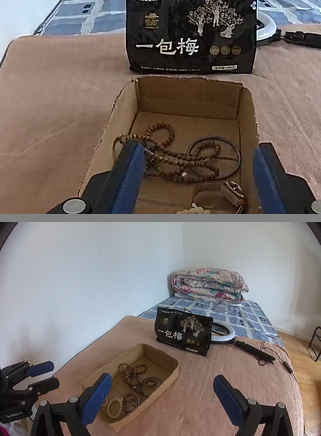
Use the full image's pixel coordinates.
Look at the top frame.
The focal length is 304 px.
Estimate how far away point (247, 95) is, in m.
0.407
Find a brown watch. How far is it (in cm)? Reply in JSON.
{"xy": [219, 199], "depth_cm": 32.7}
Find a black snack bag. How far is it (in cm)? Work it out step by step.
Pixel: (192, 33)
Opposite edges: (125, 31), (256, 31)
Span in the image = 256 - 125 = 131 px
Actual span ≈ 23.5 cm
Distance = focal length * actual span / span in the image = 304 * 23.5 / 131 = 54.5 cm
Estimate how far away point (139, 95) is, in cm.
44.4
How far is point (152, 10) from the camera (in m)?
0.523
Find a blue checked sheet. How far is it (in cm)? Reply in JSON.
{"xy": [95, 3], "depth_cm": 93.6}
